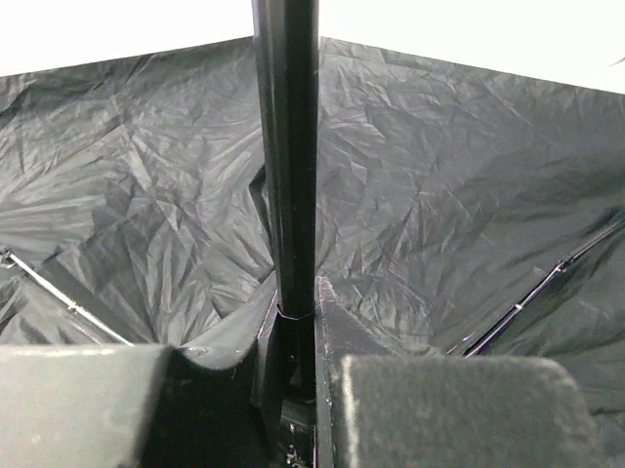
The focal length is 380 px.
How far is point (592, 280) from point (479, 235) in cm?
8.3

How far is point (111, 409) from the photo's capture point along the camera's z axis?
30mm

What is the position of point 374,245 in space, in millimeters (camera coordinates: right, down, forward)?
(47, 5, 304)

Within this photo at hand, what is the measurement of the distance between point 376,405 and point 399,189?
318 millimetres

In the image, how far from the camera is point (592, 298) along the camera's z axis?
26.9 centimetres

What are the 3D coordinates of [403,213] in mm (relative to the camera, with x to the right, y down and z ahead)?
(74, -21, 320)

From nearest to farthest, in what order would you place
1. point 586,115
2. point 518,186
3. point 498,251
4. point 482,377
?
point 482,377 → point 498,251 → point 518,186 → point 586,115

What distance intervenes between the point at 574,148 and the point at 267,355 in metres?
0.38

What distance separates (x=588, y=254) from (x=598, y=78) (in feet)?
0.77

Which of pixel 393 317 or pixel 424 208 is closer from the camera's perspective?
pixel 393 317

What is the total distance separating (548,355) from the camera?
25.2 centimetres

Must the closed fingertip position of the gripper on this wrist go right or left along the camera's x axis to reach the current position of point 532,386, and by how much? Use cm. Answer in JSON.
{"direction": "right", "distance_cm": 2.5}

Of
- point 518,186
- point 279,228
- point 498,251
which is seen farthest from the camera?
point 518,186

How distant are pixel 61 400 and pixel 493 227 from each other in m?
0.32

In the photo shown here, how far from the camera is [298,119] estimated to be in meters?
0.06

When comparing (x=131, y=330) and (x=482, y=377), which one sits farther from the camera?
(x=131, y=330)

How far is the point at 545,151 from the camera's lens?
1.140 feet

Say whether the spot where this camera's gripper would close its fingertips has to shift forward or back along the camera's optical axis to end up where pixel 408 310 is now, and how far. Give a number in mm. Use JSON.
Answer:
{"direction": "forward", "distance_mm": 123}

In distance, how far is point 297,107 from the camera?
62 mm

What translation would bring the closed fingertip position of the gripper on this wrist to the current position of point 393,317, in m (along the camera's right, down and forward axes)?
(0.061, 0.037, 0.121)

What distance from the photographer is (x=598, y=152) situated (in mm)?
341

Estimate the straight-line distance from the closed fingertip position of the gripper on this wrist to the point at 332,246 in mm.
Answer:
158

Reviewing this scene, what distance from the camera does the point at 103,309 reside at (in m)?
0.27

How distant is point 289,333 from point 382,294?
0.658ft

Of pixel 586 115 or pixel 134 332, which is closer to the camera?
pixel 134 332

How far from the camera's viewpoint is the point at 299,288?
0.09m

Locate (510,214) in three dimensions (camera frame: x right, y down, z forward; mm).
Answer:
(160, -20, 312)
